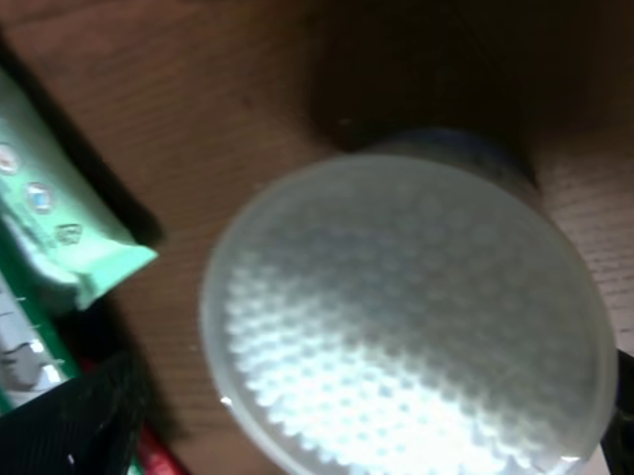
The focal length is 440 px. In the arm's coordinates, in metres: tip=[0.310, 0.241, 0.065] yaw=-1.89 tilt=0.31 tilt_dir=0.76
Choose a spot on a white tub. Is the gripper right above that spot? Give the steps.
White tub: at (403, 313)
Where the gripper would land: (357, 391)
Error right in the picture ≈ 0.011 m
Error up in the picture ≈ 0.025 m
Picture right, in the arm's axes = (cos(yaw), sin(yaw)) = (cos(-1.89), sin(-1.89)) = (-0.314, -0.949)
Picture up, in the arm's axes = (-sin(yaw), cos(yaw)) = (0.949, -0.314)
Move = error right × picture right + error up × picture up = 0.011 × (-0.314, -0.949) + 0.025 × (0.949, -0.314) = (0.020, -0.018) m
Goal = tip + move = (0.310, 0.241) + (0.020, -0.018) = (0.330, 0.223) m
Length of the move = √(0.020² + (-0.018)²) = 0.027 m
Lined up (within 0.02 m)? 0.027 ≥ 0.02, so no
